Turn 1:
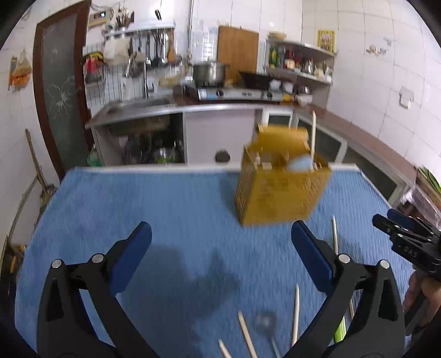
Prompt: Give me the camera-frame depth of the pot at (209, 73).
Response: That's 40.3 inches.

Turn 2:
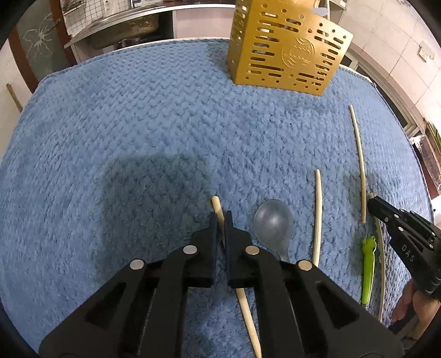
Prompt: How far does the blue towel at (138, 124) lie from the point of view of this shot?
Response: Roughly 6.4 inches from the viewpoint.

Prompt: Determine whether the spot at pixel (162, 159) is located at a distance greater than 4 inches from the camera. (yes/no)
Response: Yes.

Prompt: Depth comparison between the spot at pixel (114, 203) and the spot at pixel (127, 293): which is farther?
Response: The spot at pixel (114, 203), by depth.

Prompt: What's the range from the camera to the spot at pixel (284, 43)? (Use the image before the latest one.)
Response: 47.3 inches, roughly.

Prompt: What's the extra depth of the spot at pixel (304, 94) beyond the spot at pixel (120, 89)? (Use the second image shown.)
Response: Estimated 1.2 inches.

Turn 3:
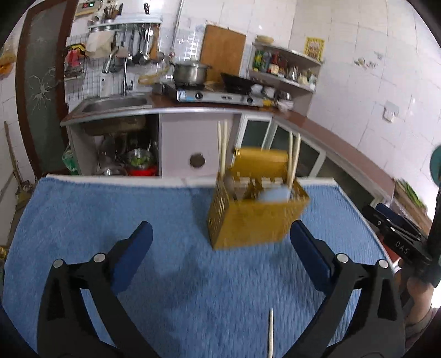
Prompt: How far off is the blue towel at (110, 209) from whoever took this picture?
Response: That's 11.9 inches.

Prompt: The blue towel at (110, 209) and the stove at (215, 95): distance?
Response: roughly 38.6 inches

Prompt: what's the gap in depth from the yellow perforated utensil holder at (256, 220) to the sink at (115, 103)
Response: Approximately 25.0 inches.

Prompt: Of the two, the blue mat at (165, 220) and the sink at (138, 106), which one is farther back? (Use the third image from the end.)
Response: That's the sink.

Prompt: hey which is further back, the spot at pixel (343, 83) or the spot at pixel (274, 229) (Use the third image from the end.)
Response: It would be the spot at pixel (343, 83).

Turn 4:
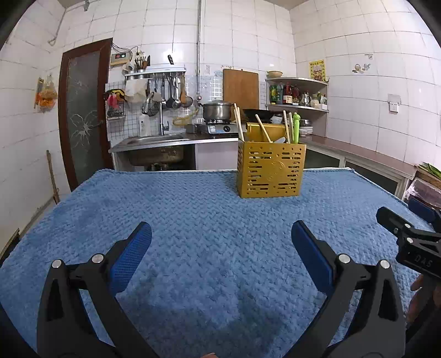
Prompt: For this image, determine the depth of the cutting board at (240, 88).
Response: That's 65.6 inches.

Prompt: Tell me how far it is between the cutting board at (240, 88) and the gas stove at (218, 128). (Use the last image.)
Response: Approximately 30.3 inches.

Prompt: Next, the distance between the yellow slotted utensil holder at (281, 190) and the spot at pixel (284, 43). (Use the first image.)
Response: That's roughly 67.7 inches.

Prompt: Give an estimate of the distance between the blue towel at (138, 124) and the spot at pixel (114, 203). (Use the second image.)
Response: Roughly 3.4 inches.

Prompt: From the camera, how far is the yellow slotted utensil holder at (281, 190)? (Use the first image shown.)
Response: It's roughly 10.1 inches from the lens.

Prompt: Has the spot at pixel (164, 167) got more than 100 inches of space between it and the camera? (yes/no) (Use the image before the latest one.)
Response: No.

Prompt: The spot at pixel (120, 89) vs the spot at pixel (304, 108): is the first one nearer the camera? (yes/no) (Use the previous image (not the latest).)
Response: Yes.

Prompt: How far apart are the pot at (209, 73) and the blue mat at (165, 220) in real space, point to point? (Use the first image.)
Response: I'd say 42.3 inches.

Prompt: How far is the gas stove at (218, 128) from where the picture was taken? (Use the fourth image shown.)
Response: Estimated at 48.8 inches.

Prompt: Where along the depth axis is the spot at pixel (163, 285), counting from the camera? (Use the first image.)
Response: It's roughly 7.9 inches from the lens.

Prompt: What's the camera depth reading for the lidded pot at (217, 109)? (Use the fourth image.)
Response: Roughly 51.3 inches from the viewpoint.

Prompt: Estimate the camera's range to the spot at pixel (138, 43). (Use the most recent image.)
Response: It's 45.8 inches away.

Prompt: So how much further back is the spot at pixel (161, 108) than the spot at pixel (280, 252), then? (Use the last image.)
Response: Approximately 45.5 inches.

